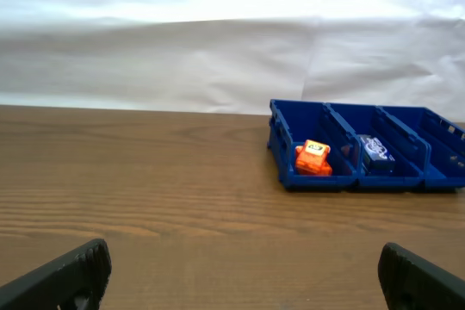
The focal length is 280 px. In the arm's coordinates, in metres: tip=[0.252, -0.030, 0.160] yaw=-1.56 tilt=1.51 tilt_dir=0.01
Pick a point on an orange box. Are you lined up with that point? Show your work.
Orange box: pixel (312, 155)
Spot straight below the gripper: below the image
Error right in the image ~ 0.098 m
Error up in the image ~ 0.291 m
Image right, in the arm's axes = (cos(yaw), sin(yaw)) = (cos(-1.56), sin(-1.56)) = (0.011, -1.000)
Image up, in the arm's axes = (-sin(yaw), cos(yaw)) = (1.000, 0.011)
Move = error right * image right + error up * image up = 0.098 * (0.011, -1.000) + 0.291 * (1.000, 0.011) = (0.292, -0.095) m
New position = tip + move = (0.252, -0.030) + (0.292, -0.095) = (0.544, -0.125) m
Distance to move = sqrt(0.292**2 + (-0.095)**2) = 0.307 m
Lined up (within 0.02 m)? 0.307 >= 0.02, so no
